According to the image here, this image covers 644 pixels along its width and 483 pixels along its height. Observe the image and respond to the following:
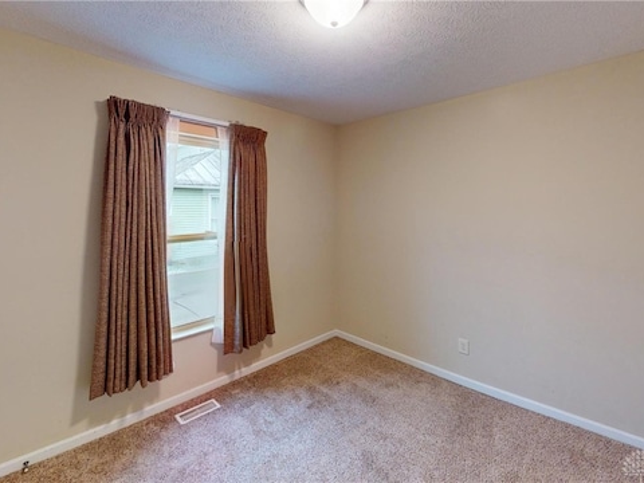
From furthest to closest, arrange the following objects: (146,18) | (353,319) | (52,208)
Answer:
1. (353,319)
2. (52,208)
3. (146,18)

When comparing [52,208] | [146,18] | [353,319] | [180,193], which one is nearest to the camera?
[146,18]

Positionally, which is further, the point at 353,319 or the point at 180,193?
the point at 353,319

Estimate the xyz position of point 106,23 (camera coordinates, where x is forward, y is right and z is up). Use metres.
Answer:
(1.58, -1.01, 1.03)

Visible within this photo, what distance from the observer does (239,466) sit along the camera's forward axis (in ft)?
5.80

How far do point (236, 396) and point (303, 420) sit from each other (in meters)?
0.58

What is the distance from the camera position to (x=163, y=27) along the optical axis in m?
1.61

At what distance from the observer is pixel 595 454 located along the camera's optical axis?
1.80 m

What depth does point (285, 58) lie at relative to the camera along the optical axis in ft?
6.21

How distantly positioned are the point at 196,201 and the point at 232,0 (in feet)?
4.60

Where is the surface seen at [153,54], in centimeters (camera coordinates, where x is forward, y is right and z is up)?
(188, -94, 105)

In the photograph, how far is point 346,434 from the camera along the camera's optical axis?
79.0 inches

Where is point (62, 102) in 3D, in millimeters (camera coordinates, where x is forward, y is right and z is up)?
(1808, -1385, 742)

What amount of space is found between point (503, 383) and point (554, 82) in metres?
2.05

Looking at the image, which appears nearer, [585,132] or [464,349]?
[585,132]

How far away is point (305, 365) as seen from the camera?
2907 millimetres

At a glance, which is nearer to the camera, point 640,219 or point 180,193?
point 640,219

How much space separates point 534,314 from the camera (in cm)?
220

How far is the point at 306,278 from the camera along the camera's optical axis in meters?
3.22

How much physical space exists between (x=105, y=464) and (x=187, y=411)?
1.75 ft

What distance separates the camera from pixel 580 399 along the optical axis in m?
2.03

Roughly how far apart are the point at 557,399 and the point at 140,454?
256 centimetres

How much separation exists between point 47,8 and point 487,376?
3.30m
